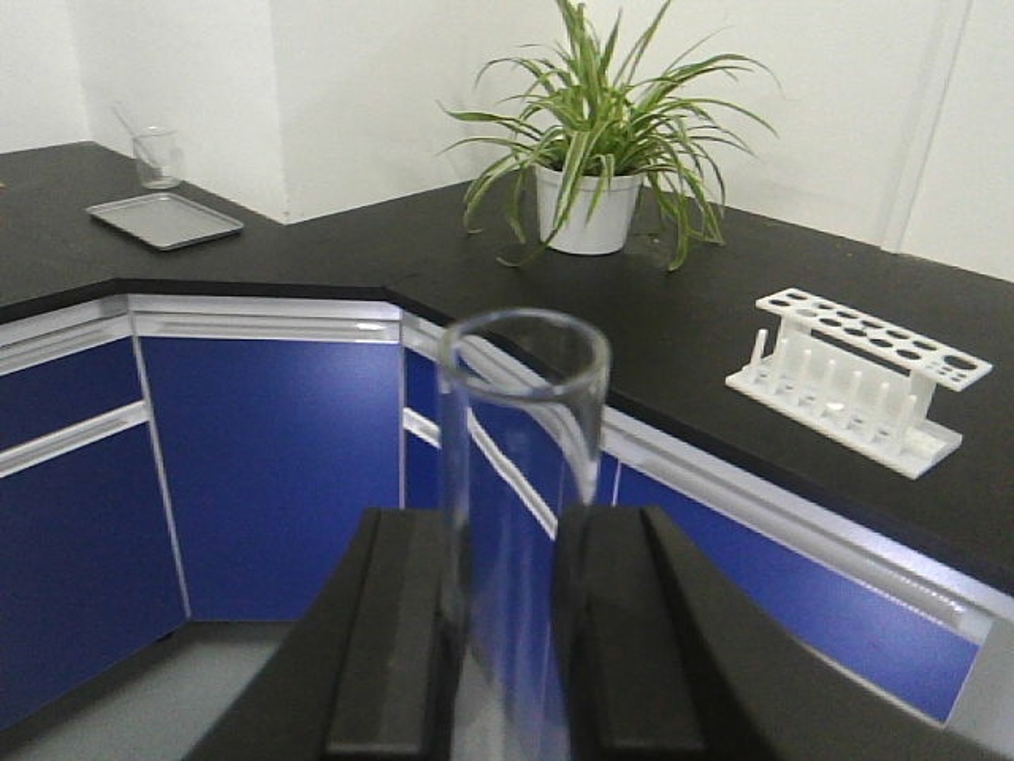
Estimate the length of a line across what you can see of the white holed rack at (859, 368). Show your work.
Physical size ≈ 13.5 cm
Edge pixels: (832, 437), (880, 319)
Size in the image = √((880 − 832)² + (437 − 319)²) = 127 px
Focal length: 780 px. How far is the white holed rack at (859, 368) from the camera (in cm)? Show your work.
Distance from the camera = focal length × physical size ÷ size in the image = 780 × 13.5 ÷ 127 = 82.9 cm
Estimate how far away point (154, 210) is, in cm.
127.6
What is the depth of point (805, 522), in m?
0.776
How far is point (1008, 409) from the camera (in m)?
0.867
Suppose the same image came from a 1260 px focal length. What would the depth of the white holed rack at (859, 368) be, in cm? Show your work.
Distance from the camera = focal length × physical size ÷ size in the image = 1260 × 13.5 ÷ 127 = 133.9 cm
